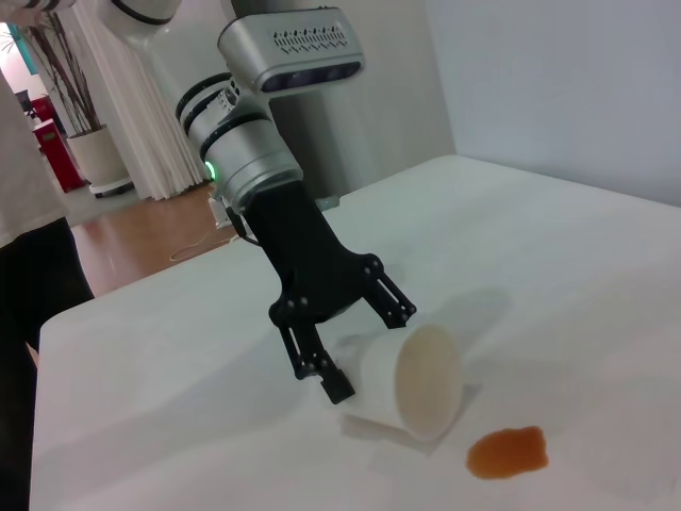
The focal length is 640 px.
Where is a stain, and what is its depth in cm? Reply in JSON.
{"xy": [507, 452], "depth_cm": 38.0}
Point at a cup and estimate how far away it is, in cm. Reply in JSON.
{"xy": [402, 372], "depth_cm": 38.6}
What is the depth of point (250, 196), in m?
0.40
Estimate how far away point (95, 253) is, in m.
3.04
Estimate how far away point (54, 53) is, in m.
3.94
